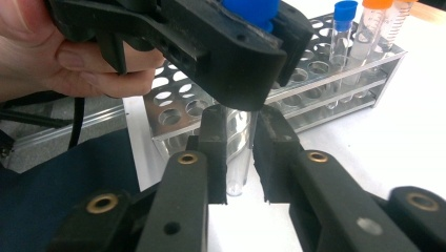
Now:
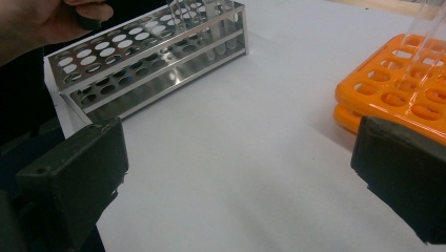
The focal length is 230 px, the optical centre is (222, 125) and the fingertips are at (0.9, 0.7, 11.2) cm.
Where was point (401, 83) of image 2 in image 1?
out of view
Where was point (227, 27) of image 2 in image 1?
[367, 75]
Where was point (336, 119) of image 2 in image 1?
out of view
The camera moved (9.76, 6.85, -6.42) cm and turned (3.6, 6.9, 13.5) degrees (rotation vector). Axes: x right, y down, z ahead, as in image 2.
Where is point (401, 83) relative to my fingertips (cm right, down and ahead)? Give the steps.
Match in image 1: out of view, so can't triangulate
Estimated depth ≈ 19.2 cm
Right of the camera ≈ 15.1 cm
Down from the camera ≈ -3.6 cm
Offset = (right, down, depth) - fingertips = (15.1, -3.6, 19.2) - (0.9, 0.7, 11.2) = (14.2, -4.3, 8.0) cm
Would the fingertips close on that exact spot? no
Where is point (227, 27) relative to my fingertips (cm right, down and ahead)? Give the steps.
Match in image 1: (367, 75)
Lens distortion: small
Without the rotation = (367, 75) rotated by (-3.6, -6.9, -13.5) degrees = (317, 66)
Shift in x = 317 - 227 = 90 px
Pixels from centre = 317 - 222 = 95 px
Depth = (focal length · move right - pixels from centre · move ahead) / shift = (230 · 9.76 - 95 · (-6.42)) / 90 = (2244.8 - (-609.9)) / 90 = 2854.7 / 90 = 31.7 cm
Right of the camera = (x - centre x) · depth / focal length = (227 - 222) · 31.7 / 230 = 0.7 cm
Down from the camera = (y - centre y) · depth / focal length = (27 - 125) · 31.7 / 230 = -13.5 cm
Offset = (right, down, depth) - fingertips = (0.7, -13.5, 31.7) - (0.9, 0.7, 11.2) = (-0.2, -14.2, 20.5) cm
Would the fingertips close on that exact spot? no
